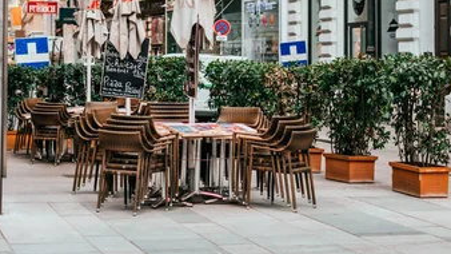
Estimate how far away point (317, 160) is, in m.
16.781
